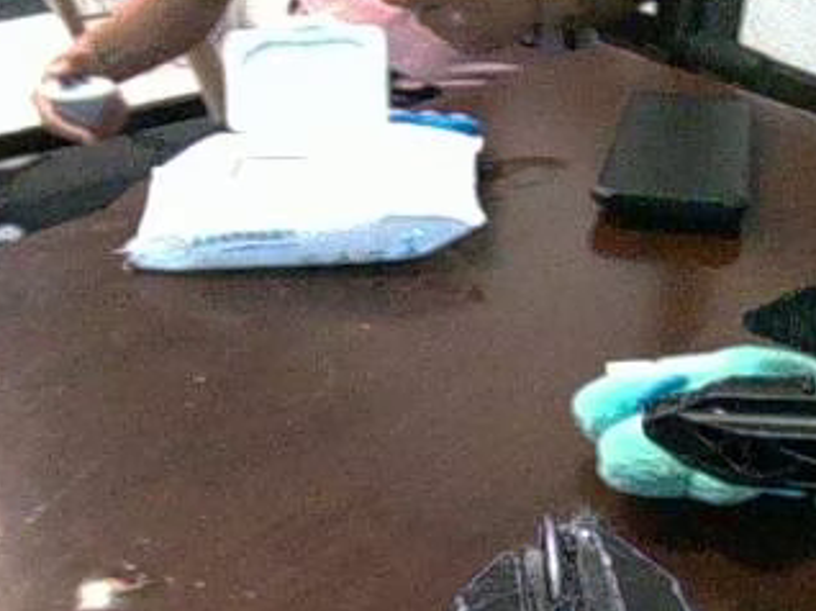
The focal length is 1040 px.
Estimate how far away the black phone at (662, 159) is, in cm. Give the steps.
Real size ≈ 7.3 cm
Edges: (608, 153), (751, 169)
Size in pixels = √((751 − 608)² + (169 − 153)²) = 144 px
Depth = focal length × real size / size in pixels = 1040 × 7.3 / 144 = 52.7 cm
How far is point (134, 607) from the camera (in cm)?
32.6
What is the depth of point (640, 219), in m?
0.508
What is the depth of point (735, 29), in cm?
101.6
